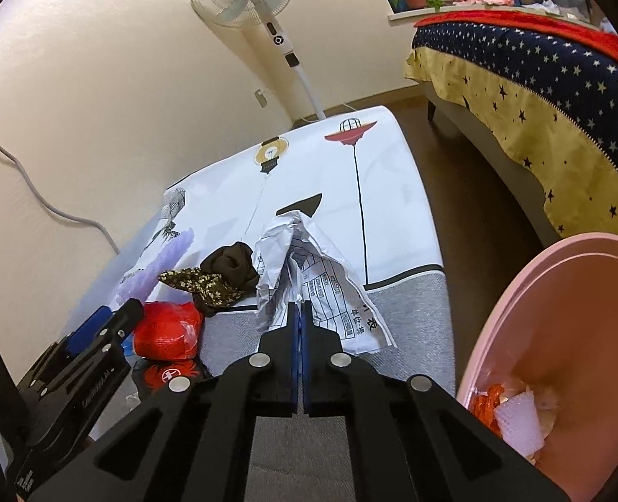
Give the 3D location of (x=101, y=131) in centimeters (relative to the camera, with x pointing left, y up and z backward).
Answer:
(41.6, 24.1, -35.0)

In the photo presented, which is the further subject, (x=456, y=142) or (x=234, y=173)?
(x=456, y=142)

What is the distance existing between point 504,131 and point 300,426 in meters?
0.509

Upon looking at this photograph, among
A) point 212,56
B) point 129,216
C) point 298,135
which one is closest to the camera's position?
point 298,135

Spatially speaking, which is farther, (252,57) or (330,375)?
(252,57)

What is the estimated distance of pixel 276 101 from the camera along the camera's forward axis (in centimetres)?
121.5

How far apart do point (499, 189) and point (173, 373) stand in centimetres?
86.3

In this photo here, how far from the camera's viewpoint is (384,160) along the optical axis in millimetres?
251

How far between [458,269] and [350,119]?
42.2 cm

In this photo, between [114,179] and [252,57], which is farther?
[252,57]

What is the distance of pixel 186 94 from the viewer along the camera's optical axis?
23.68 inches

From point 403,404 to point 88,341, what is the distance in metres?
0.221

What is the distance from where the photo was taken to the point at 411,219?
185 mm

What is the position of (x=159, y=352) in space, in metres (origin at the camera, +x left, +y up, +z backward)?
(0.121, -0.084, -0.173)

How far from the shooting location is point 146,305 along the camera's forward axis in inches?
7.99

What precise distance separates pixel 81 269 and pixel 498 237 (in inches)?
35.19

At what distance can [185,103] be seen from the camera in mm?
596

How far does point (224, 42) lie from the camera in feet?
2.690

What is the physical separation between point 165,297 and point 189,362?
12.4 cm

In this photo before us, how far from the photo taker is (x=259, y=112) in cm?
101.7

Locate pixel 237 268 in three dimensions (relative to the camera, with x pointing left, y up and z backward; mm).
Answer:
(55, -14, -193)

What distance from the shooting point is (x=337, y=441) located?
0.111 metres

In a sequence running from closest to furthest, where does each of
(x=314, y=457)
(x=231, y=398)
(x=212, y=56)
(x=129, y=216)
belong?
(x=231, y=398)
(x=314, y=457)
(x=129, y=216)
(x=212, y=56)
